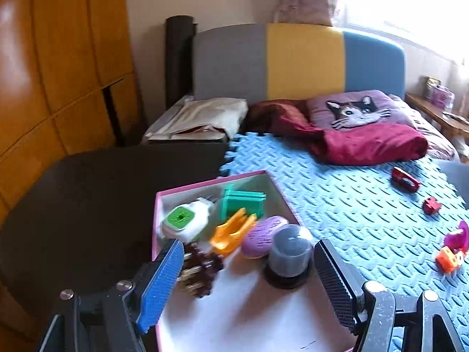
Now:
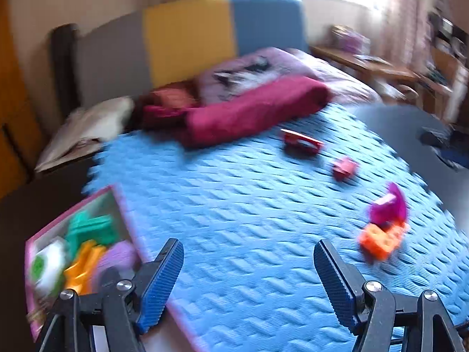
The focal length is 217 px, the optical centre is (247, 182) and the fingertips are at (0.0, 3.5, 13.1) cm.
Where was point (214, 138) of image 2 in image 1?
[343, 159]
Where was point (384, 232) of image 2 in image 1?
[453, 254]
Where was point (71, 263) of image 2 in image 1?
[220, 222]
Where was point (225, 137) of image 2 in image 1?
[350, 160]
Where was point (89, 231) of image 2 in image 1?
[243, 200]
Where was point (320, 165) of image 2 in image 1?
[416, 200]
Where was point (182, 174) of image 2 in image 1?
[317, 180]
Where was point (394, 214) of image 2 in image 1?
[461, 243]
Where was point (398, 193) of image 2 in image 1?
[466, 229]
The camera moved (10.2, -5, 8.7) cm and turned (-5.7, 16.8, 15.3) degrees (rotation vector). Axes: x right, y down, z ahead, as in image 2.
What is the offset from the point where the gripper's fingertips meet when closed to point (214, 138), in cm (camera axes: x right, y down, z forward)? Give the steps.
Match in image 1: (343, 159)
Lens distortion: too large to triangulate
Depth ≈ 35.6 cm
Right of the camera ≈ -5.7 cm
Down from the camera ≈ -7.5 cm
Offset = (right, down, depth) - fingertips = (-5.7, -7.5, 35.6) - (0.0, 3.5, 13.1) = (-5.7, -11.0, 22.5) cm
Is that point where the fingertips would close? no
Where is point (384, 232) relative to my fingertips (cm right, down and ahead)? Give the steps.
Match in image 1: (453, 254)
Lens distortion: noticeable, but triangulation still works here
Without the rotation = (453, 254) rotated by (5.7, -16.8, -15.3) degrees = (361, 182)
Shift in y = 182 - 232 = -50 px
Pixels from centre = 182 - 182 = 0 px
Depth = (focal length × move down - pixels from centre × move ahead) / shift = (217 × (-5) - 0 × 8.7) / (-50) = (-1085 - 0) / (-50) = -1085 / (-50) = 21.7 cm
Right of the camera ≈ 16.4 cm
Down from the camera ≈ 6.0 cm
Offset = (right, down, depth) - fingertips = (16.4, 6.0, 21.7) - (0.0, 3.5, 13.1) = (16.4, 2.5, 8.6) cm
Is that point where the fingertips would close? no
